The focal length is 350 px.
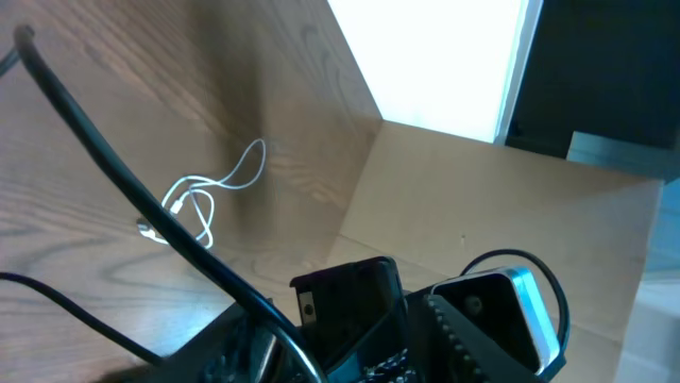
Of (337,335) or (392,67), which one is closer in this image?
(337,335)

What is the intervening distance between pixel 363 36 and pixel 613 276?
0.828 metres

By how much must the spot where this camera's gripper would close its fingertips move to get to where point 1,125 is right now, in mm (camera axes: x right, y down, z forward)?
(-301, -93, 208)

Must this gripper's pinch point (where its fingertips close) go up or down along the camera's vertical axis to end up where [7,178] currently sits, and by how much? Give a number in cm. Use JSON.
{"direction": "up", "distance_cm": 4.6}

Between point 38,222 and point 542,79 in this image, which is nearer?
point 38,222

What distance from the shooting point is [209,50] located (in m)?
0.471

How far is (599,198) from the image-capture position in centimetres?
89.0

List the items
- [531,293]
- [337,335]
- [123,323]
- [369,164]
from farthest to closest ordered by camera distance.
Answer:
1. [369,164]
2. [123,323]
3. [337,335]
4. [531,293]

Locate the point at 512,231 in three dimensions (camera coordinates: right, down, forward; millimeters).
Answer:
(465, 108, 939)

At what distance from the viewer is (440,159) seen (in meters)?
1.057

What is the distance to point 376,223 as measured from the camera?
1.073m

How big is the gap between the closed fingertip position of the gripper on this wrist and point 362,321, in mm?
75

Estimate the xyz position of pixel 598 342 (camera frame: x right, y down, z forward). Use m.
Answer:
(0.610, 0.357, 0.813)

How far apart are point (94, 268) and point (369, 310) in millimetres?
407

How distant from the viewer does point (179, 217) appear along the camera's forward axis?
512mm

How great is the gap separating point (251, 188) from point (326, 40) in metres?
0.346

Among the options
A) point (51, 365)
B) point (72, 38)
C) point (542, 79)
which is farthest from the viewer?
point (542, 79)

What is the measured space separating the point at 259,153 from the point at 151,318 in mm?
321

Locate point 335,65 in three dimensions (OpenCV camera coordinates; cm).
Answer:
(-1.6, -28.6, 78.1)

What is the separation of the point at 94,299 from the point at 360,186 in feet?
2.609

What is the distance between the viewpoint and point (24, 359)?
38.2 cm

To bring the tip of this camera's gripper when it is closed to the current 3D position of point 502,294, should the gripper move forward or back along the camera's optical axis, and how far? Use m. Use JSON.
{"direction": "forward", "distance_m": 0.049}

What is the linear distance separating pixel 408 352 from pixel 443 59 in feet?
2.296

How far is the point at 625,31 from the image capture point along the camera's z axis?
620 mm

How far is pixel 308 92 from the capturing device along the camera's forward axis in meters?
0.717

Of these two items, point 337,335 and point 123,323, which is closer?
point 337,335

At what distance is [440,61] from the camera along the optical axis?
74.3cm
